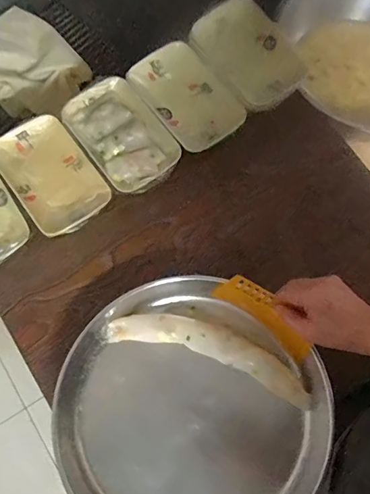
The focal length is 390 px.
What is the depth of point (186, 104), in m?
0.62
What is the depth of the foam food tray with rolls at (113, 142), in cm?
60.8
